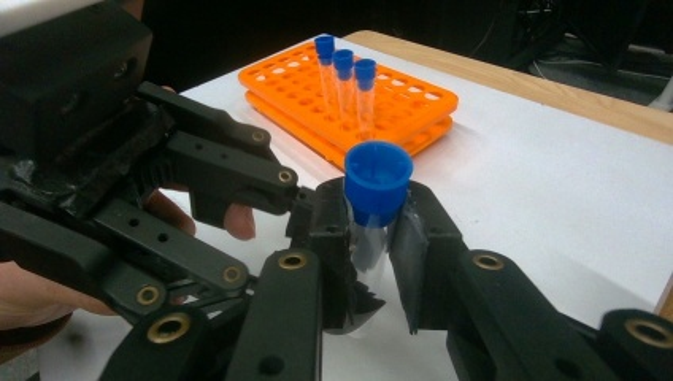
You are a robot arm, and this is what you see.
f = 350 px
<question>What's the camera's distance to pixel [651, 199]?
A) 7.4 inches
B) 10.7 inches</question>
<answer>B) 10.7 inches</answer>
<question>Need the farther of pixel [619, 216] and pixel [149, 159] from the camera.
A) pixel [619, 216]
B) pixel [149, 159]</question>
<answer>A) pixel [619, 216]</answer>
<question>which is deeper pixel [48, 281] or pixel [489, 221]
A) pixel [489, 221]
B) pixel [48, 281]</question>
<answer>A) pixel [489, 221]</answer>
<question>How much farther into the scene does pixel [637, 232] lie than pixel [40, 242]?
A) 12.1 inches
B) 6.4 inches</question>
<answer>B) 6.4 inches</answer>
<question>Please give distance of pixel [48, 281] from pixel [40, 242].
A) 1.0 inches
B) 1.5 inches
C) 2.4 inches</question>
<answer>B) 1.5 inches</answer>
